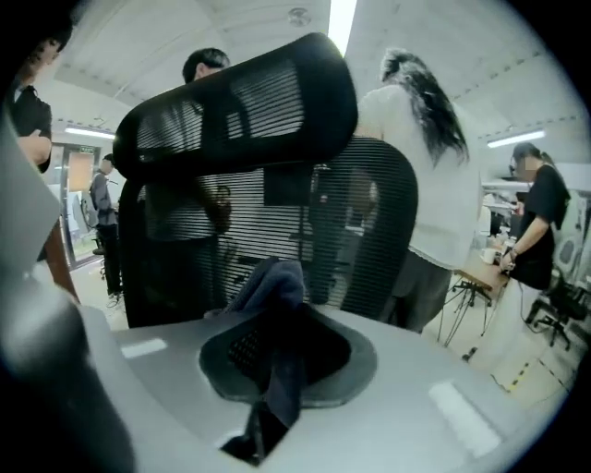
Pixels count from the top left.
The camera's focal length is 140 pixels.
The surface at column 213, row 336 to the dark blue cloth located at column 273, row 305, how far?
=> 1.9 in.
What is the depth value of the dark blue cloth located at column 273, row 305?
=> 3.6 in.
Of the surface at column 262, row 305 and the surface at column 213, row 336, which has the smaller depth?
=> The surface at column 213, row 336.
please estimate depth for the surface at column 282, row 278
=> 3.7 in.
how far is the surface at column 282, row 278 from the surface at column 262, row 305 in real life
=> 0.9 in.
